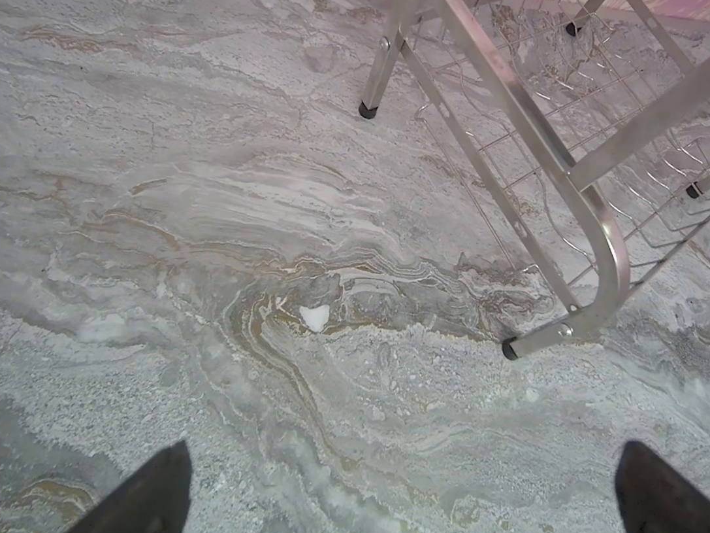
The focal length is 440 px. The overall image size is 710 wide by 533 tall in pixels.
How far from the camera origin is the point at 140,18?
0.363 meters

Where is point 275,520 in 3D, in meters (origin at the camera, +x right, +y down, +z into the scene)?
(-0.045, 0.138, 0.285)

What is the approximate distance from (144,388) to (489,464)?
0.233 m

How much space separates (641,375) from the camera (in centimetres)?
37.2

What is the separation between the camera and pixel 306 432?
302mm

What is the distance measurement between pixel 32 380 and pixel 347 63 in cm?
31.5

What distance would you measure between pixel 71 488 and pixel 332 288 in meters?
0.177

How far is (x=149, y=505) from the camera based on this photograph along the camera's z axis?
87 millimetres

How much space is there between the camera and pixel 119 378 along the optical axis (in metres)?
0.287

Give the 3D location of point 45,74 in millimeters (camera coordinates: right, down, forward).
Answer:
(-221, -131, 332)

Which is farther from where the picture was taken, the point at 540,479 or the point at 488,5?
the point at 488,5

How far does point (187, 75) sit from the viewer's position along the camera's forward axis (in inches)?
14.02

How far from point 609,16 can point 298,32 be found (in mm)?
426

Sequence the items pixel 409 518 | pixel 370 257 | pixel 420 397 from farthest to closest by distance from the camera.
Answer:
pixel 370 257
pixel 420 397
pixel 409 518

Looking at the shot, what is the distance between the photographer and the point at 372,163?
1.224 ft

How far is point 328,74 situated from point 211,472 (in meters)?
0.300

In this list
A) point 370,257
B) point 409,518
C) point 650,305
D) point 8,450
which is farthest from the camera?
point 650,305

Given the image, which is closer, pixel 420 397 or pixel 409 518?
pixel 409 518

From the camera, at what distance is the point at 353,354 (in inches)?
12.73

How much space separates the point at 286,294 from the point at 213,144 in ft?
0.401

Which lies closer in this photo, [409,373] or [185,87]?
[409,373]

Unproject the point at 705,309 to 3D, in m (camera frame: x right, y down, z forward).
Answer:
(0.351, 0.041, 0.410)

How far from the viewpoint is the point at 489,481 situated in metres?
0.319
